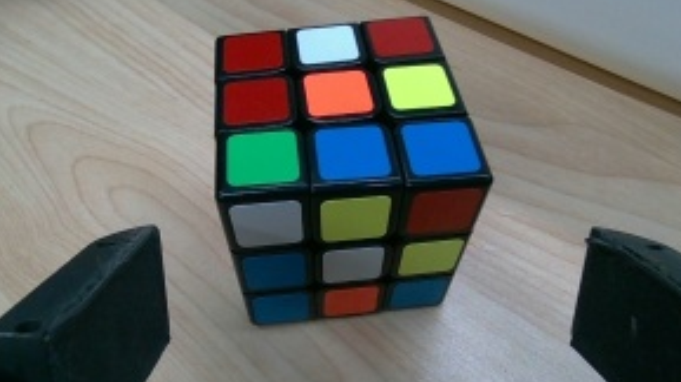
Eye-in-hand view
1. More than 3.5 cm wide: is that true of the puzzle cube near (342, 166)? Answer yes or no.
yes
2. Find the depth of the puzzle cube near (342, 166). Use centimeters.
10.4
3. Report the longest visible dimension of the puzzle cube near (342, 166). Use centimeters.
7.6
